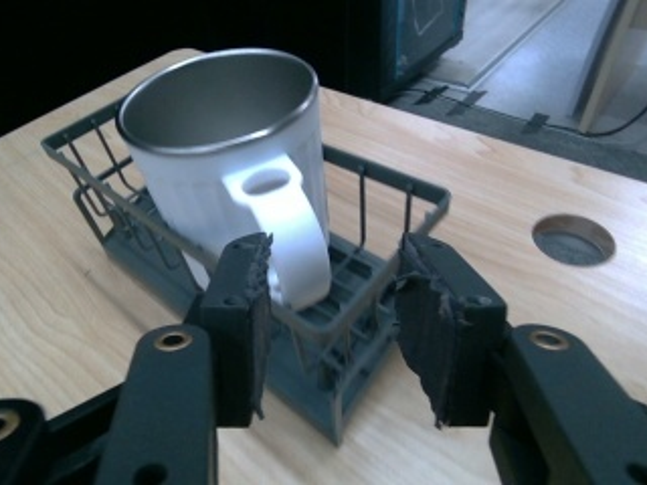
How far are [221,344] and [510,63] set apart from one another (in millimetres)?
2030

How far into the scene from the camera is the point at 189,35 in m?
1.19

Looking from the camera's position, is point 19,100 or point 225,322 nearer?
point 225,322

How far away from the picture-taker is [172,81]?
0.21 meters

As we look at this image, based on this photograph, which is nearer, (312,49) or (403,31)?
(312,49)

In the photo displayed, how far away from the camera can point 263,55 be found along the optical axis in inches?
8.27

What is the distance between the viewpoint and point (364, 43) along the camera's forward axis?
1.35 metres

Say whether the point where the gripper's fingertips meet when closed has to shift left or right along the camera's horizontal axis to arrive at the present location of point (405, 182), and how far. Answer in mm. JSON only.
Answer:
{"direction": "right", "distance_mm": 36}

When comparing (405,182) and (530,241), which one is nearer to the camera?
(405,182)

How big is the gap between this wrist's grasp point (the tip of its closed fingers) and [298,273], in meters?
0.05

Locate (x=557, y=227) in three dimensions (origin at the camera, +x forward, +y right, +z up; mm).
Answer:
(326, 168, 11)

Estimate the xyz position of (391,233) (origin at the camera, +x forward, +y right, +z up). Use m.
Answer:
(0.325, 0.049, 0.007)

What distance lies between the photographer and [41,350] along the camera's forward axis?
27.8 cm

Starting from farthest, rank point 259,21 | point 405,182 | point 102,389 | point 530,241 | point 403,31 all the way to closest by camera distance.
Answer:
1. point 403,31
2. point 259,21
3. point 530,241
4. point 102,389
5. point 405,182

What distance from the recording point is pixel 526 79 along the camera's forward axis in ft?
5.59

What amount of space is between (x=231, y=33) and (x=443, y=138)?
3.978ft

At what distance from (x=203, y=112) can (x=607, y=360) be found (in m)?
0.25

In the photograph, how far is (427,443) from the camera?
0.22 metres

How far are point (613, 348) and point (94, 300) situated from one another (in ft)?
1.07

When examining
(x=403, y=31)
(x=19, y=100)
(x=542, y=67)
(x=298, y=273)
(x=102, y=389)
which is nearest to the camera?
(x=298, y=273)

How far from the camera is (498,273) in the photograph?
11.46 inches

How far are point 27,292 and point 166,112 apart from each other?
0.702 feet

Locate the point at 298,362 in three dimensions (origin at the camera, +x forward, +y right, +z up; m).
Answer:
(0.236, -0.014, -0.065)

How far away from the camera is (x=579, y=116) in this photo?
4.921 feet

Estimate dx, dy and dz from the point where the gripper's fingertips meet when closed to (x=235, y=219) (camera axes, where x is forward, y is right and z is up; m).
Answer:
(0.059, -0.037, 0.016)

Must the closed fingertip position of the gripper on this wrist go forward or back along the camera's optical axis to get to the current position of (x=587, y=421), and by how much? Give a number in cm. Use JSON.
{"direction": "back", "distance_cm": 5.9}

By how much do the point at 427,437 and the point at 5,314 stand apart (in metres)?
0.30
